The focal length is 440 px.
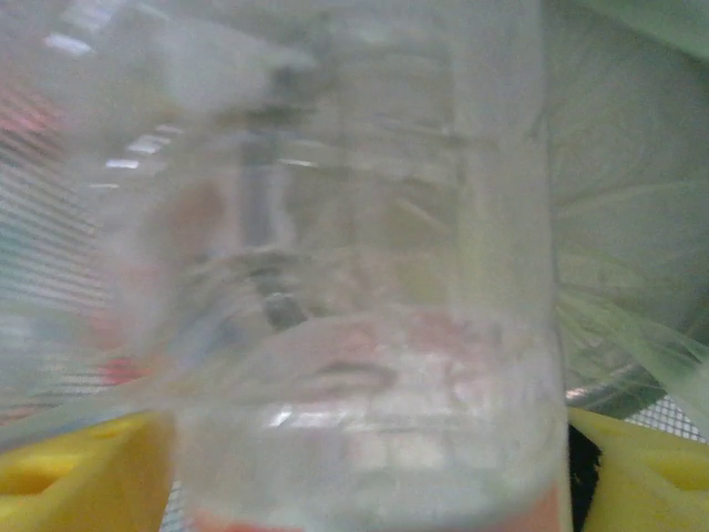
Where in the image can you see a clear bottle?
[366, 333]

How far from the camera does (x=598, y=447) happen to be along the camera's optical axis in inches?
2.81

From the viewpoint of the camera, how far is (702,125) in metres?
0.160

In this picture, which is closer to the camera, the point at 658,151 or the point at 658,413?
the point at 658,151

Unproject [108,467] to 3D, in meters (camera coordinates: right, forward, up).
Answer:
(-0.039, 0.069, -0.032)

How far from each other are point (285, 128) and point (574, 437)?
173mm

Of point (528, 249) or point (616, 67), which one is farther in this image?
point (528, 249)

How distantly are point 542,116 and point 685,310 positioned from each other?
101 mm

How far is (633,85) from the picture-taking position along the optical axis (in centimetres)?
16.4

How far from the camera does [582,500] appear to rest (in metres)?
0.077

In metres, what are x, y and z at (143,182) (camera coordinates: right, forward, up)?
(-0.104, 0.219, 0.043)

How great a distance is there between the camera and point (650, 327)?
7.33 inches

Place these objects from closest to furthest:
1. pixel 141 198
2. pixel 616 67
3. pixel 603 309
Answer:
1. pixel 616 67
2. pixel 603 309
3. pixel 141 198

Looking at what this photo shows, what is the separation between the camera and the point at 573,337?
0.200 meters

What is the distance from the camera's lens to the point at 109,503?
69mm

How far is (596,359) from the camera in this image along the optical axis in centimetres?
19.9

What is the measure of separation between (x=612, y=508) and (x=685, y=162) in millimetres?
152

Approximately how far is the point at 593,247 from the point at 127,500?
18.7cm
